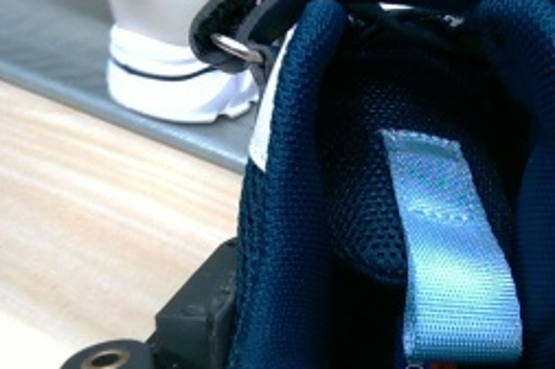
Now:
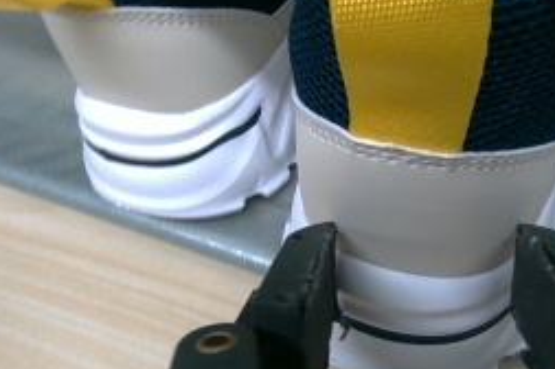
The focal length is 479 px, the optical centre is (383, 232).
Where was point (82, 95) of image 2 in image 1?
[117, 28]
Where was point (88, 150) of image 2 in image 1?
[114, 67]
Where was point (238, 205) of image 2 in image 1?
[210, 117]
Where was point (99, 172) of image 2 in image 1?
[119, 82]
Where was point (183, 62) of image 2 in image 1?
[189, 13]
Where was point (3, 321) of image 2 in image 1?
[33, 176]
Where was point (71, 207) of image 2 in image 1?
[90, 112]
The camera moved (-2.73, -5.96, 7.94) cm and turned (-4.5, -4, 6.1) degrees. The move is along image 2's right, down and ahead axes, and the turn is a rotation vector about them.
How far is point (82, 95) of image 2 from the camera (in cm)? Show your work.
Match in image 1: (117, 28)
Lens distortion: small
Corrected for the turn = (117, 28) rotated by (4.5, 4, -6.1) degrees = (129, 19)
Parallax in y = 19 - 95 = -76 px
Pixels from centre = 19 - 232 = -213 px
Depth = (focal length × move down - pixels from centre × move ahead) / parallax = (479 × (-5.96) - (-213) × 7.94) / (-76) = (-2854.84 - (-1691.22)) / (-76) = -1163.62 / (-76) = 15.3 cm
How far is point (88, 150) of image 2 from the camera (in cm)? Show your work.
Match in image 1: (114, 67)
Lens distortion: small
Corrected for the turn = (114, 67) rotated by (4.5, 4, -6.1) degrees = (132, 59)
Parallax in y = 59 - 150 = -91 px
Pixels from centre = 59 - 232 = -173 px
Depth = (focal length × move down - pixels from centre × move ahead) / parallax = (479 × (-5.96) - (-173) × 7.94) / (-91) = (-2854.84 - (-1373.62)) / (-91) = -1481.22 / (-91) = 16.3 cm
